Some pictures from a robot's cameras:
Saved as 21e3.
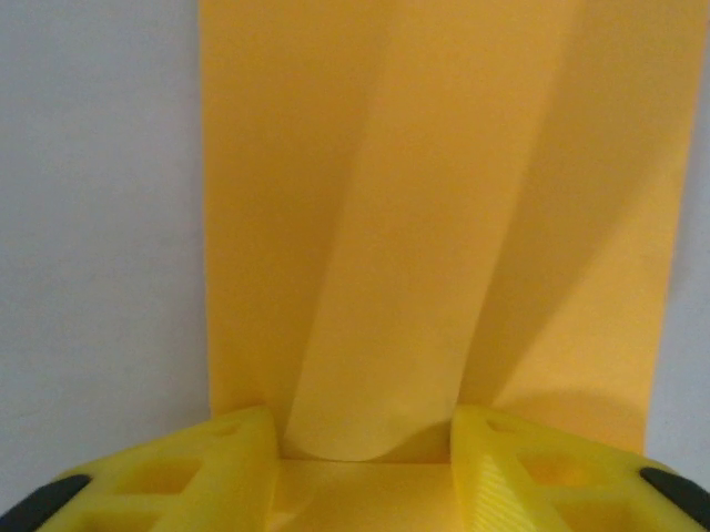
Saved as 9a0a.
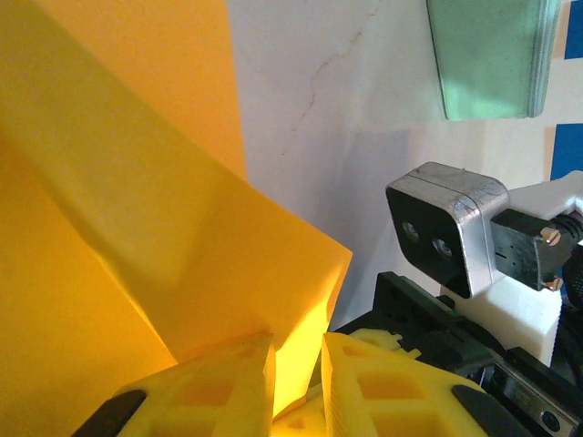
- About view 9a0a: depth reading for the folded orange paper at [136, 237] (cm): 7.6
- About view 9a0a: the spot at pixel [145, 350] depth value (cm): 9.0
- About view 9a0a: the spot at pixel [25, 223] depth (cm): 6.6
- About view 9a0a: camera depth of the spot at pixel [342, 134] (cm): 17.8
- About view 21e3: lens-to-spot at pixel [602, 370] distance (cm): 10.0
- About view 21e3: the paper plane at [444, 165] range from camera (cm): 8.7
